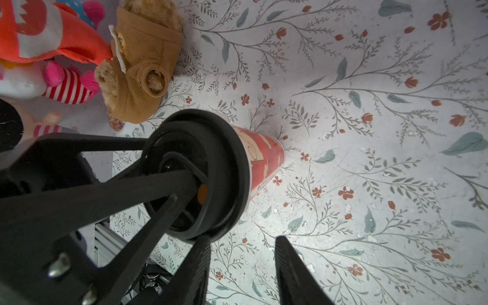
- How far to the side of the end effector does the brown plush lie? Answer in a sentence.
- The left/right displacement of the brown plush relative to the tool tip is 15.2 centimetres to the left.
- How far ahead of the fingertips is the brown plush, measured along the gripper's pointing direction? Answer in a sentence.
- Depth-wise, along the approach, the brown plush lies in front of the fingers by 26.8 centimetres.
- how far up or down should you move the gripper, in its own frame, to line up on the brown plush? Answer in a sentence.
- In the eye-in-hand camera, the up/down gap between the gripper's aim and the brown plush is 13.6 centimetres up.
